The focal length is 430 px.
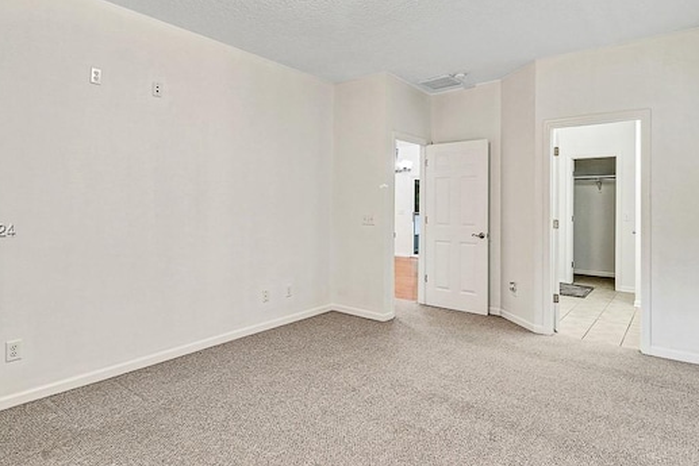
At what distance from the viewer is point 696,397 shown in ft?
9.08

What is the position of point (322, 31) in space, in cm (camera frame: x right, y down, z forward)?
(-22, -163, 344)

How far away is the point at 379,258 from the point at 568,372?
2.04m

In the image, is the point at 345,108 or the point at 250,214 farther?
the point at 345,108

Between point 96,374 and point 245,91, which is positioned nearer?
point 96,374

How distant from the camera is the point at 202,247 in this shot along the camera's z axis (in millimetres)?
3595

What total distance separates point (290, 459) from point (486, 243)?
11.2 feet

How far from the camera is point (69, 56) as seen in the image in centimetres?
276

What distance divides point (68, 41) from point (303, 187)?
238 centimetres

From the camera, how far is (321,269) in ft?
15.8

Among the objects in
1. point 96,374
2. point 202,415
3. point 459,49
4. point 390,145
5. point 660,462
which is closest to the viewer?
point 660,462

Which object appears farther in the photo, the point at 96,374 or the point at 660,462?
the point at 96,374

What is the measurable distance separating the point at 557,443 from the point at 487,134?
137 inches

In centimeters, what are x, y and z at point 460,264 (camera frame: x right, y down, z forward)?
(129, 36, 498)

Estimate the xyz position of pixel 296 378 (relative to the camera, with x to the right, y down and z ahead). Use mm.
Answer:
(-374, 1033, 3005)

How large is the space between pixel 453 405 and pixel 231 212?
2.43m

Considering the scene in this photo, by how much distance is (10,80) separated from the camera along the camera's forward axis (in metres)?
2.52

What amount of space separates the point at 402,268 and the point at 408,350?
472 cm

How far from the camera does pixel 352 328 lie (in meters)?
4.24

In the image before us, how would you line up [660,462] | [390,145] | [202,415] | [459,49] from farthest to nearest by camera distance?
[390,145] → [459,49] → [202,415] → [660,462]

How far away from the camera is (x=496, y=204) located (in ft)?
15.7

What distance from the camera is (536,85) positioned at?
4087 mm

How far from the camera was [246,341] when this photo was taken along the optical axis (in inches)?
151
